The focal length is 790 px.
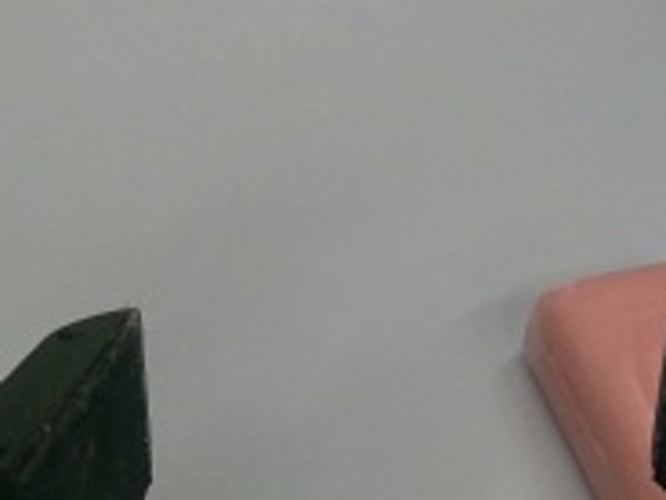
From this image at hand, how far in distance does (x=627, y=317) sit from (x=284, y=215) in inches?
4.16

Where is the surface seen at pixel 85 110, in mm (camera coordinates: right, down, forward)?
(-85, -47, 272)

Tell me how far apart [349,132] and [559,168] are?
0.235 ft

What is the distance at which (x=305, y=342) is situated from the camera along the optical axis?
215 mm

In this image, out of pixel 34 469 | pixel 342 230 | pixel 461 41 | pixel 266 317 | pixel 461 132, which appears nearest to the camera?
pixel 34 469

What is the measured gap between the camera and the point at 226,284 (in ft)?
0.74

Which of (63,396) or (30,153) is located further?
(30,153)

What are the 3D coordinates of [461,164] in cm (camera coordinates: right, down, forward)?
(4.3, -2.8, 26.5)

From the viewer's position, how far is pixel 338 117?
0.28 metres

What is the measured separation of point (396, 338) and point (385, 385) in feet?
0.05

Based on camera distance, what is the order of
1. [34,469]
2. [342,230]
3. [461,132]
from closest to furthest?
[34,469], [342,230], [461,132]

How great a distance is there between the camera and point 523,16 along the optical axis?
324 millimetres

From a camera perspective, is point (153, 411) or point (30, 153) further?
point (30, 153)

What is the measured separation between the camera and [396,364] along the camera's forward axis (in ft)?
0.69

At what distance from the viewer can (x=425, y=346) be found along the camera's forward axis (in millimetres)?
217

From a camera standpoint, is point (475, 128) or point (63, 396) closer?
point (63, 396)

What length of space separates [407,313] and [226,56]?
0.13 metres

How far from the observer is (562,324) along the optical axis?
0.19 metres

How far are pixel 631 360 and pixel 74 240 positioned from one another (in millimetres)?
158

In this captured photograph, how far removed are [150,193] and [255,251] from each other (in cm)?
4.1

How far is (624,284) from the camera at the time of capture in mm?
200

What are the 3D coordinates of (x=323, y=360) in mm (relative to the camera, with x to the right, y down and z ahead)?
(-2, 30, 212)

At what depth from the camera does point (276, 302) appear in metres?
0.22
